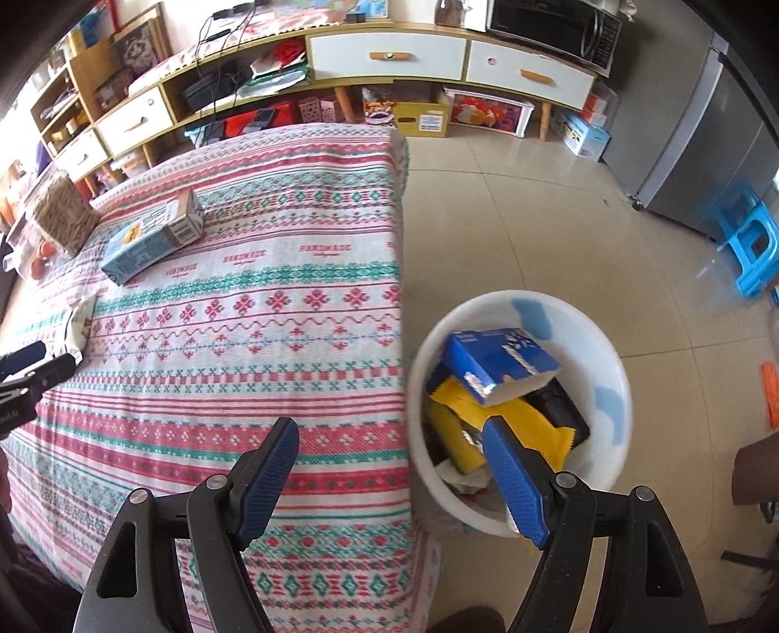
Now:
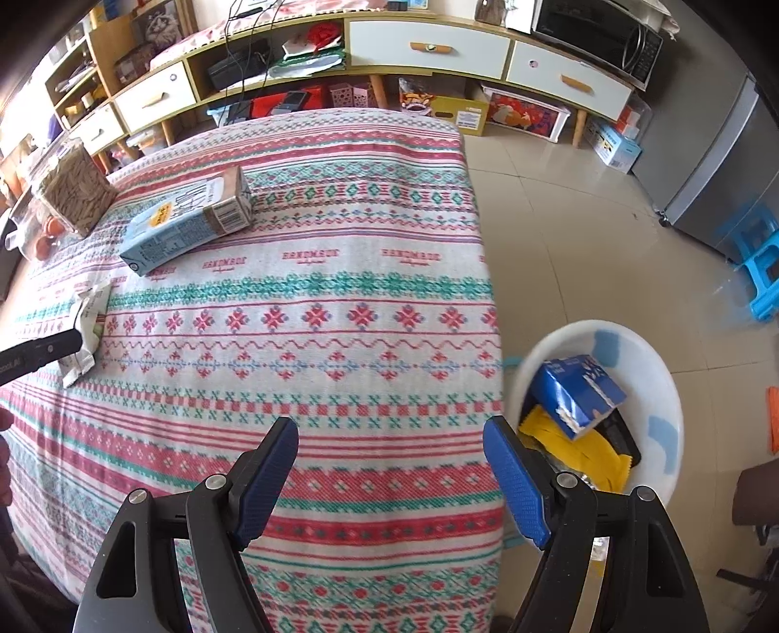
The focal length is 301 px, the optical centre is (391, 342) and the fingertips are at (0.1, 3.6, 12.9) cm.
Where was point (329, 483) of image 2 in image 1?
[246, 438]
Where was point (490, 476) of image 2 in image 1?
[387, 435]
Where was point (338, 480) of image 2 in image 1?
[253, 435]
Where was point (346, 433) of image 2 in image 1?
[260, 395]
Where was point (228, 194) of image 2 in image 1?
[181, 213]
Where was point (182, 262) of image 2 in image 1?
[151, 271]
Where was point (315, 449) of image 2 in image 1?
[236, 409]
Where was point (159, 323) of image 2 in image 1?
[132, 321]
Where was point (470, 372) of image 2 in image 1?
[368, 342]
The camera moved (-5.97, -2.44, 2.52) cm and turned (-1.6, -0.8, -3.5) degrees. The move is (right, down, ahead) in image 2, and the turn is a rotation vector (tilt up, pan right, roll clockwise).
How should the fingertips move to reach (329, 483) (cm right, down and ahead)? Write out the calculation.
Same point in image 1: (246, 438)
Lens distortion: too large to triangulate
Estimated depth ≈ 14.5 cm
Right of the camera ≈ -3.3 cm
Down from the camera ≈ 7.5 cm
Offset = (right, down, depth) − fingertips = (-3.3, 7.5, 14.5) − (0.1, 3.6, 12.9) = (-3.4, 3.9, 1.6) cm
Would the fingertips close on that exact spot? no
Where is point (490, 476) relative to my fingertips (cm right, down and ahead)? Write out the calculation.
Same point in image 1: (387, 435)
Lens distortion: too large to triangulate
Estimated depth ≈ 15.2 cm
Right of the camera ≈ 5.6 cm
Down from the camera ≈ 7.6 cm
Offset = (right, down, depth) − fingertips = (5.6, 7.6, 15.2) − (0.1, 3.6, 12.9) = (5.5, 4.0, 2.3) cm
Would the fingertips close on that exact spot? no
